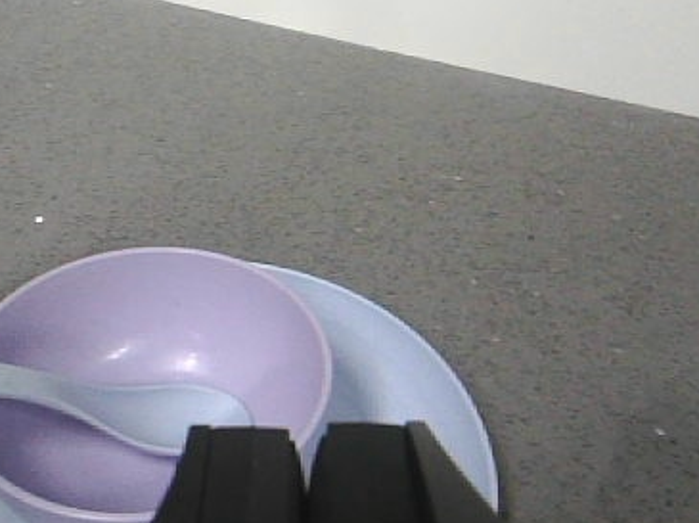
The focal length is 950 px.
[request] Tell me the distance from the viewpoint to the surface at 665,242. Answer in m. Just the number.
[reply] 0.533
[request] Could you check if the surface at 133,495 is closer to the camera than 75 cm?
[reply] yes
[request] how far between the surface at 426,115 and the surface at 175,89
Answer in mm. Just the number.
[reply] 167
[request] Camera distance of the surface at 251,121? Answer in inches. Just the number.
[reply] 23.6
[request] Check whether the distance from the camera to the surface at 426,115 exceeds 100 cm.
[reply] no
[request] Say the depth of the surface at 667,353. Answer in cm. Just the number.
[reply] 46.1
